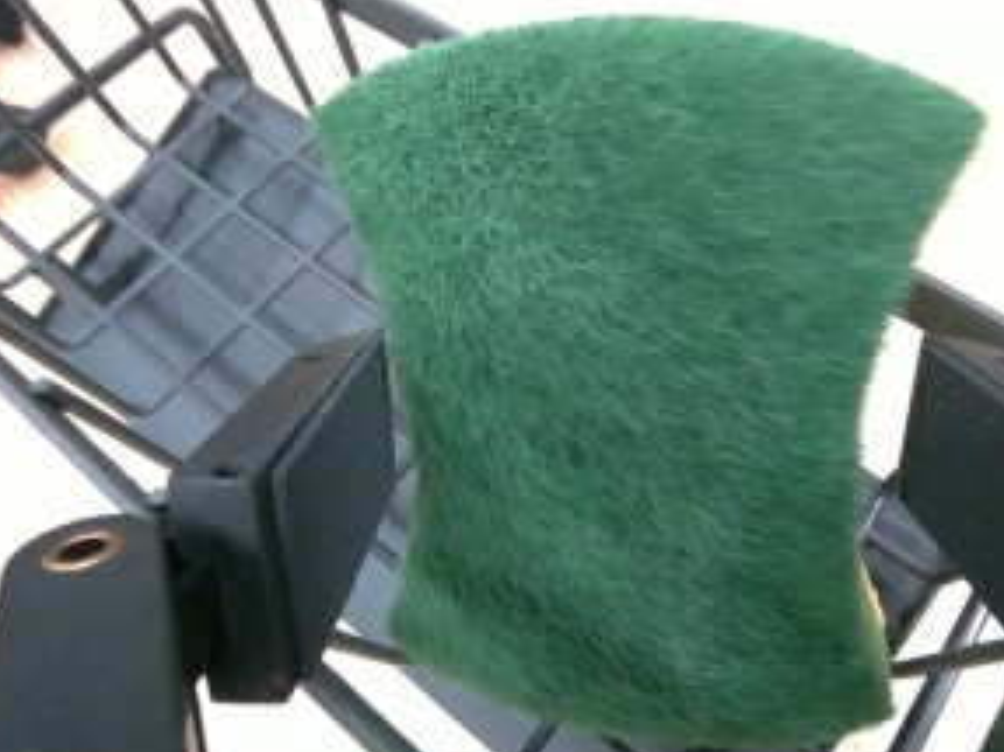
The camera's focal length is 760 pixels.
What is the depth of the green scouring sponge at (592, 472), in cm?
9.7
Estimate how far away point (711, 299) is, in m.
0.09
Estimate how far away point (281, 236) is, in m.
0.20
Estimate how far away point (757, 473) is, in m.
0.09
